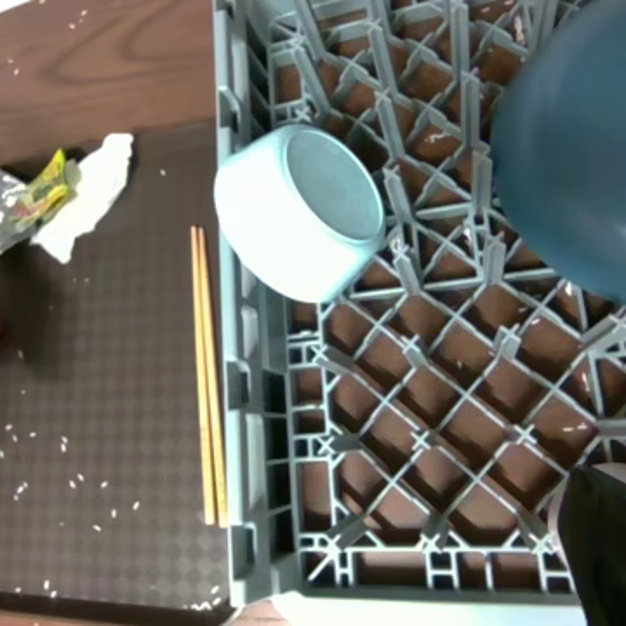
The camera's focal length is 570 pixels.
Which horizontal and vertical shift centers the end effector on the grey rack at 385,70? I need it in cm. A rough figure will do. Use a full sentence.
Getting the TCP in line with the grey rack at 385,70 takes 8 cm right and 6 cm up.
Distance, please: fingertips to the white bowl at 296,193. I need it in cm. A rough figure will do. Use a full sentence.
From the end effector fingertips to the white bowl at 296,193 it is 25 cm.
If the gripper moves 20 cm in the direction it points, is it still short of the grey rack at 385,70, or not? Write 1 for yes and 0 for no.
1
